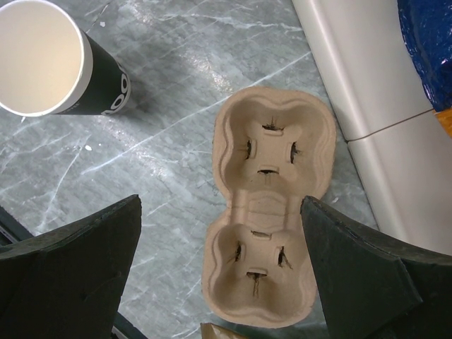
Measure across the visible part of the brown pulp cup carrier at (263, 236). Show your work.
Physical span ≈ 21.3 cm
Opposite edges: (254, 325), (280, 90)
Span in pixels = √((280 - 254)² + (325 - 90)²) = 236 px
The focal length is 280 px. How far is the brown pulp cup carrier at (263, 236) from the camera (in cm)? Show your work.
Depth = focal length · physical span / span in pixels = 280 · 21.3 / 236 = 25.3 cm
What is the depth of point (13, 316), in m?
0.065
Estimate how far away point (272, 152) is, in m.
0.281
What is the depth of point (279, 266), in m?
0.287
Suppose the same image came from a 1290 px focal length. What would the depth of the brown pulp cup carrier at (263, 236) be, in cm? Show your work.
Depth = focal length · physical span / span in pixels = 1290 · 21.3 / 236 = 116.4 cm
